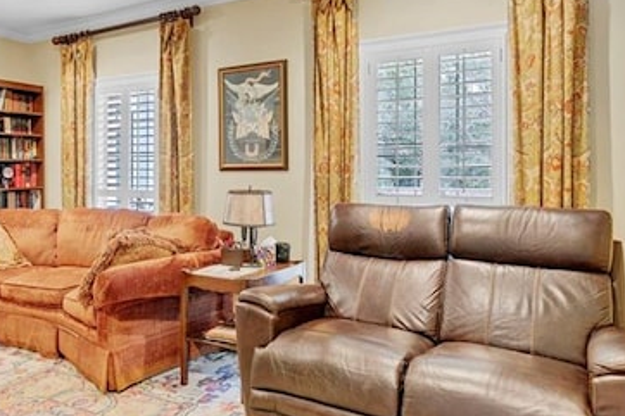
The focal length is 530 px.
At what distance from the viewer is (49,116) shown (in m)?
5.30

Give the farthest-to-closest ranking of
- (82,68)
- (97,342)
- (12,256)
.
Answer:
(82,68) → (12,256) → (97,342)

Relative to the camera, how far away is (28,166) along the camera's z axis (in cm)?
530

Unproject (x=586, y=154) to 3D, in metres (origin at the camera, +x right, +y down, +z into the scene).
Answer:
(1.51, -0.31, 3.16)

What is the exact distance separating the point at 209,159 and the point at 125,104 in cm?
119

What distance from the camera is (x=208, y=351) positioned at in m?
3.71

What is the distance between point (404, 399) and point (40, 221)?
137 inches

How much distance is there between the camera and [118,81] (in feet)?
16.0

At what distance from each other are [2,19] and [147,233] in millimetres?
3113

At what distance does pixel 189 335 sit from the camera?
3.23 metres

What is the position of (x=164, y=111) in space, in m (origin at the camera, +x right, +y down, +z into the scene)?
(-1.28, -0.84, 4.43)

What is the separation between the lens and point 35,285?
346cm

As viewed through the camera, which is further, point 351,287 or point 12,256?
point 12,256

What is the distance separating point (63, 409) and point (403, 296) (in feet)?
6.07

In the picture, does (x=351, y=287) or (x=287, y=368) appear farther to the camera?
(x=351, y=287)

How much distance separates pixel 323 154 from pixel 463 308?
158cm

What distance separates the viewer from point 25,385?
9.75ft

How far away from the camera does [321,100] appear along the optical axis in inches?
150

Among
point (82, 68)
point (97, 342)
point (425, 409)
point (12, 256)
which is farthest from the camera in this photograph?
point (82, 68)

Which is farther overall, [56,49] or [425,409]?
[56,49]

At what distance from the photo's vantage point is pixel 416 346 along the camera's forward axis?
2.40m

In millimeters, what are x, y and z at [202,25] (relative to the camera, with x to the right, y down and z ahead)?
(-940, -1560, 4362)

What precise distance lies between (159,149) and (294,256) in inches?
61.2
